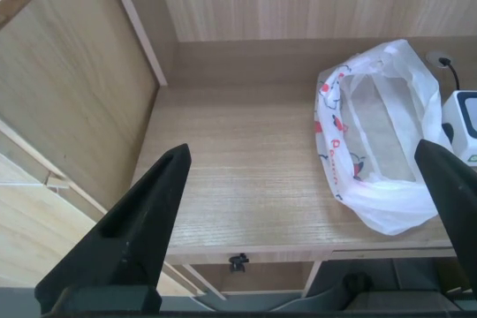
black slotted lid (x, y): no black slotted lid visible
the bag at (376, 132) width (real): 20.3 cm
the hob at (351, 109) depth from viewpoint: not in this picture
